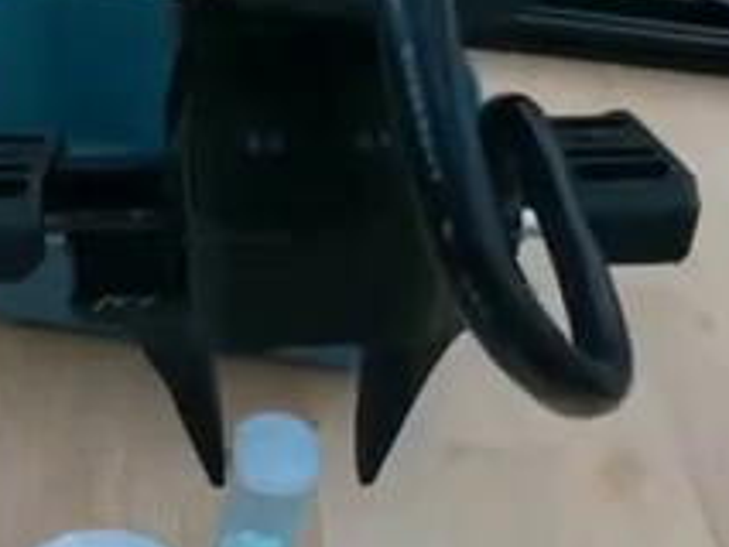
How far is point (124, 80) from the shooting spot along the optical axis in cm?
47.7

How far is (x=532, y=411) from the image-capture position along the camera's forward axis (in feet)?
1.397

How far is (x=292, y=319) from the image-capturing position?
0.684 feet

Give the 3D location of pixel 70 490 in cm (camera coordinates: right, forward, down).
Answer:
(-9.7, 35.1, 7.1)

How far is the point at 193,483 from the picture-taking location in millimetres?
364

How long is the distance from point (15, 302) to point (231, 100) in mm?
222

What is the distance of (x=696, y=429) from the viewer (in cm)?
43.8

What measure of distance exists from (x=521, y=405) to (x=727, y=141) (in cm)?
26.3

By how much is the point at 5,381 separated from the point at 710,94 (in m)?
0.449

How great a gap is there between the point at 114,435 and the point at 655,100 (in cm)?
39.5

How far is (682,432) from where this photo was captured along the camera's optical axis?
1.425 feet

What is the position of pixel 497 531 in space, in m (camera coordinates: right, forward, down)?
(0.045, 0.376, 0.088)

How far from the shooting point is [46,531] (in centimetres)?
33.7

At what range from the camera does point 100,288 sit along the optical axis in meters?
0.256

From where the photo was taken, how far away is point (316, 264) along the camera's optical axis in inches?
7.88

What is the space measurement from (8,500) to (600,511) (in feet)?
0.671

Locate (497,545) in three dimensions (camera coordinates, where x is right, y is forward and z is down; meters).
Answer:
(0.044, 0.371, 0.092)

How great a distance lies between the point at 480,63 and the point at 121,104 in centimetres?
23.5
